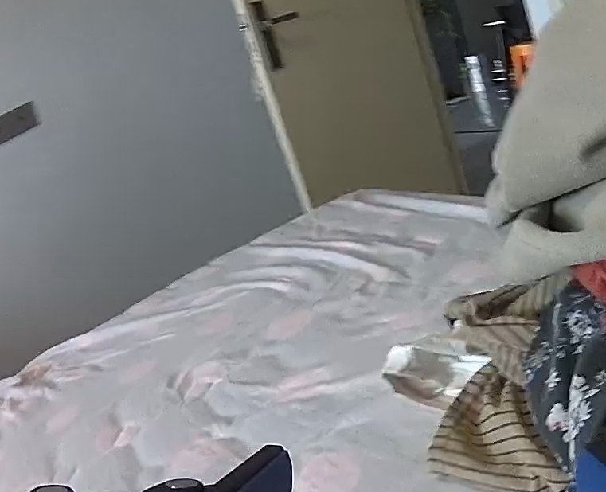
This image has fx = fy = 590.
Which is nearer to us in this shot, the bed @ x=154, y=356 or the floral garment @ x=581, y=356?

floral garment

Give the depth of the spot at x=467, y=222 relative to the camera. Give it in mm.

992

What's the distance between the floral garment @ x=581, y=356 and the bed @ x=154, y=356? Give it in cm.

72.9

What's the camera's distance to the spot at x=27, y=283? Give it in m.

1.834

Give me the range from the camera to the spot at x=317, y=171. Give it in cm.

210.7

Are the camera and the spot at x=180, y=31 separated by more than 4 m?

no

